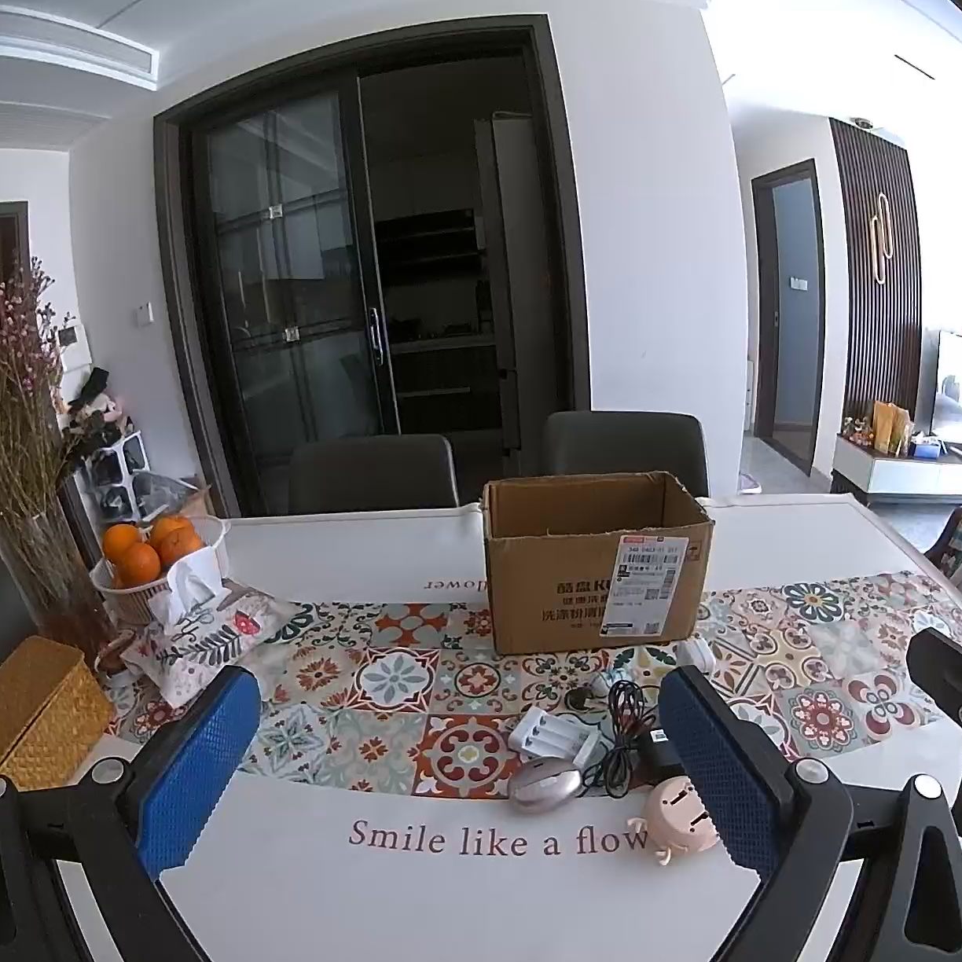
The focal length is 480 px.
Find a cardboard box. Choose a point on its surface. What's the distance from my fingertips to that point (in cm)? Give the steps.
Where the fingertips would meet: pixel (458, 659), depth: about 13.1 cm
Cardboard box: pixel (592, 560), depth: about 46.1 cm
Ahead = object depth - fingertip depth = 46.1 - 13.1 = 33.0 cm
Right of the fingertips: about 13.1 cm
Down from the fingertips: about -0.8 cm
Straight-line distance = sqrt(ahead^2 + right^2 + down^2) = sqrt(33.0^2 + 13.1^2 + (-0.8)^2) = 35.5 cm
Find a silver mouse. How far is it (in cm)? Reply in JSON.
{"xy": [541, 783], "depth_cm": 34.9}
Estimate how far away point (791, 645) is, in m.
0.469
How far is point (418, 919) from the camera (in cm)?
27.4
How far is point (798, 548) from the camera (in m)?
0.644
